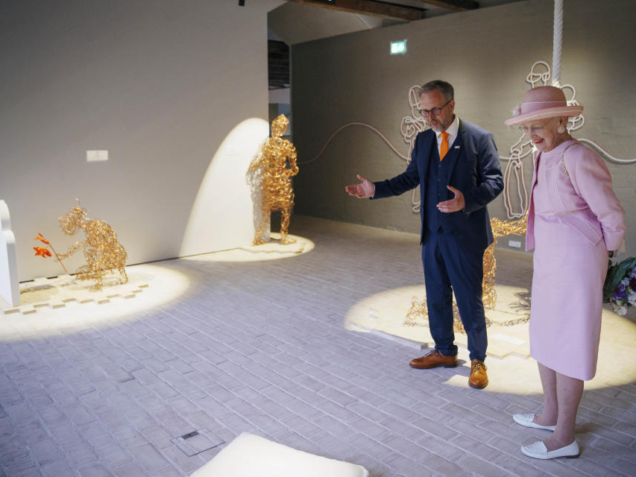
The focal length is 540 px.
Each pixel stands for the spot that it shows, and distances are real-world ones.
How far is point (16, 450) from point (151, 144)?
4480 millimetres

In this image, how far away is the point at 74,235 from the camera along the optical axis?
612cm

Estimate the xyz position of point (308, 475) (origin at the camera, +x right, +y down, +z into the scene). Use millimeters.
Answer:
(-40, 991, 2280)

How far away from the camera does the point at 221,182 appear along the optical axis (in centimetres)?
735

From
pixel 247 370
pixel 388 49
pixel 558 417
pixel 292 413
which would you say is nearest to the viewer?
pixel 558 417

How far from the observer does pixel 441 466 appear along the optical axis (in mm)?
2596

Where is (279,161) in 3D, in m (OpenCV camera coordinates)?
(-0.53, -1.08, 7.61)

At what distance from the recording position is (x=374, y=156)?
9.19 meters

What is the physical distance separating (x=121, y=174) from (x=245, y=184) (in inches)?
68.0

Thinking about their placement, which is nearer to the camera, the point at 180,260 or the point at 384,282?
the point at 384,282

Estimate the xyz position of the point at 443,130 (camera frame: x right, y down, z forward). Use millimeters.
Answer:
(749, -649, 3244)

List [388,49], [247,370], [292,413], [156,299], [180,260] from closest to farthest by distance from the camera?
[292,413] → [247,370] → [156,299] → [180,260] → [388,49]

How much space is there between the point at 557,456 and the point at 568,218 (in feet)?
3.79

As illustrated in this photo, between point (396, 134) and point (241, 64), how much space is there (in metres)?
2.79

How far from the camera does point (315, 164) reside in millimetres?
10369

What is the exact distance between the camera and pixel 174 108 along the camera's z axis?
6.77m

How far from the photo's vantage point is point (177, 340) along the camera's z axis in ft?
14.0

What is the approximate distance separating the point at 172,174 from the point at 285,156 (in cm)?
159

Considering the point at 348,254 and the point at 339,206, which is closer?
the point at 348,254

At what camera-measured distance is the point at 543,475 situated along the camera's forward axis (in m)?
2.50

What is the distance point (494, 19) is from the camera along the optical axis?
7.28 m

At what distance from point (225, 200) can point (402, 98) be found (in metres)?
3.31
